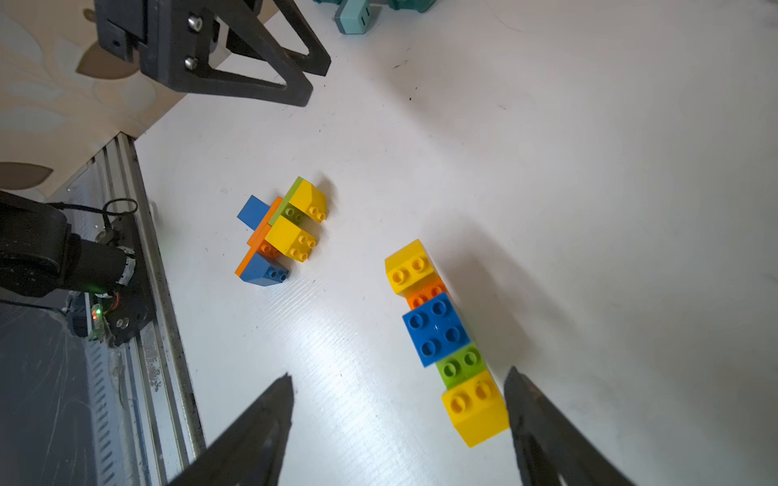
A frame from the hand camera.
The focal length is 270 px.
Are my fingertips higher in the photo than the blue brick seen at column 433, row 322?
no
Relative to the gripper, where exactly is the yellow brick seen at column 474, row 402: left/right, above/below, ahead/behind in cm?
right by 4.6 / down by 6.3 / forward by 4.1
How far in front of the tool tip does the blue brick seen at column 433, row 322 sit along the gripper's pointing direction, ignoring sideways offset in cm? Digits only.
6.8
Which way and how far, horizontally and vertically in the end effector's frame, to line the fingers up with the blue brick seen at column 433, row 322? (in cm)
right by 2.4 / down by 3.2
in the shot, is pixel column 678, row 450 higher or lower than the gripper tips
lower
